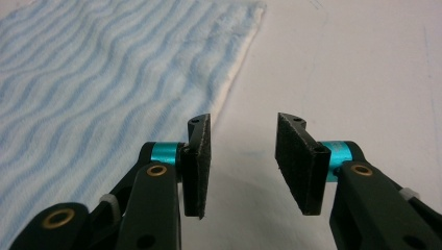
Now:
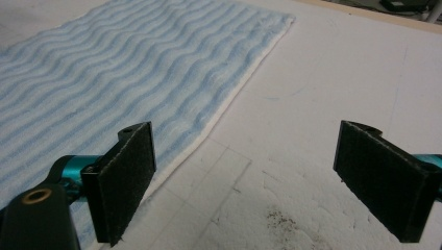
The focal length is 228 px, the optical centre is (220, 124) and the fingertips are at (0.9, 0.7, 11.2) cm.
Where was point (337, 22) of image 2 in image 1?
[322, 3]
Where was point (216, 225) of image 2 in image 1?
out of view
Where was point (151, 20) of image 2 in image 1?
[66, 42]
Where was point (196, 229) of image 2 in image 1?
out of view
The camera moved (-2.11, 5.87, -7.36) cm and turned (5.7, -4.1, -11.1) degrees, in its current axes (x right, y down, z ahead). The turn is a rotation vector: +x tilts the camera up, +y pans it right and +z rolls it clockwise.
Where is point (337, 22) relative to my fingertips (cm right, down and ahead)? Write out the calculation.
Match in image 1: (322, 3)
Lens distortion: small
Without the rotation = (322, 3) rotated by (-5.7, 4.1, 11.1) degrees = (357, 50)
Parallax in y = 50 - 22 = 28 px
Pixels from centre = 50 - 124 = -74 px
Depth = (focal length × move down - pixels from centre × move ahead) / parallax = (228 × 5.87 - (-74) × (-7.36)) / 28 = (1338.36 - 544.64) / 28 = 793.72 / 28 = 28.3 cm
Right of the camera ≈ 14.6 cm
Down from the camera ≈ -12.9 cm
From the fingertips = (right, down, depth) - fingertips = (14.6, -12.9, 28.3) - (0.9, 0.7, 11.2) = (13.7, -13.6, 17.1) cm
Would closing now pinch that exact spot? no
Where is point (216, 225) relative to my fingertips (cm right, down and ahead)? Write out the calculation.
Match in image 1: out of view, so can't triangulate
Depth ≈ 13.0 cm
Right of the camera = (x - centre x) × depth / focal length = (216 - 220) × 13.0 / 228 = -0.2 cm
Down from the camera = (y - centre y) × depth / focal length = (225 - 124) × 13.0 / 228 = 5.8 cm
From the fingertips = (right, down, depth) - fingertips = (-0.2, 5.8, 13.0) - (0.9, 0.7, 11.2) = (-1.1, 5.1, 1.8) cm
Would closing now pinch that exact spot? no
